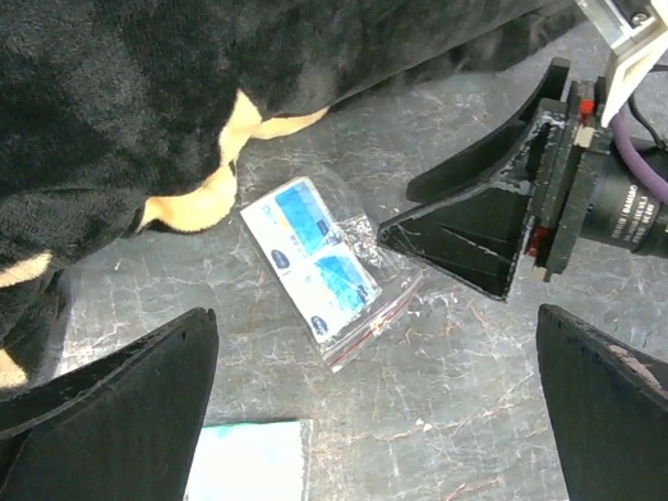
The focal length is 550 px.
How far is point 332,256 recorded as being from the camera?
36.7 centimetres

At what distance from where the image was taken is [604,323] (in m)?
0.429

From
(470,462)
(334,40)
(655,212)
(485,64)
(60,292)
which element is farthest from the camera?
(485,64)

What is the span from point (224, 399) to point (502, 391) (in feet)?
0.653

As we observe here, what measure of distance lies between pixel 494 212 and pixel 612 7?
10.2cm

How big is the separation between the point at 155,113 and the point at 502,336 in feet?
0.943

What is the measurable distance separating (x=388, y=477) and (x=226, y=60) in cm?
27.9

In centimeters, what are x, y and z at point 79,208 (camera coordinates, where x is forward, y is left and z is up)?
(24.6, 10.8, 1.8)

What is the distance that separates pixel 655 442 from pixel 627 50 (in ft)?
0.675

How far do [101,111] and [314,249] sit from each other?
0.569 ft

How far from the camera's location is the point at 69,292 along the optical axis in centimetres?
33.5

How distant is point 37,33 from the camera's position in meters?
0.187

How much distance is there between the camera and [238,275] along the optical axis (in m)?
0.361

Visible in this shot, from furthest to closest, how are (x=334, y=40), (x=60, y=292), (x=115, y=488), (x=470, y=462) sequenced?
(x=470, y=462), (x=60, y=292), (x=334, y=40), (x=115, y=488)

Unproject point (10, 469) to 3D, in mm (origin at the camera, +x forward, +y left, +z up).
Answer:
(70, 39, -26)

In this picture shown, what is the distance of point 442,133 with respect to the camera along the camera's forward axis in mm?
412

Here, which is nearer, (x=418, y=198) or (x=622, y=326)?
(x=418, y=198)

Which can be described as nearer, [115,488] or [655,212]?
[115,488]

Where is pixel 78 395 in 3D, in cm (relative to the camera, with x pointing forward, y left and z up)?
(9.1, 4.1, -2.3)

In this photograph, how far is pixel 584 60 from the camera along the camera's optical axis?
45.6cm

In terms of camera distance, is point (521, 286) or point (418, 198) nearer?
point (418, 198)

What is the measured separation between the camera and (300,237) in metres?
0.364

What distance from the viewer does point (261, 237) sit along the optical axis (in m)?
0.363
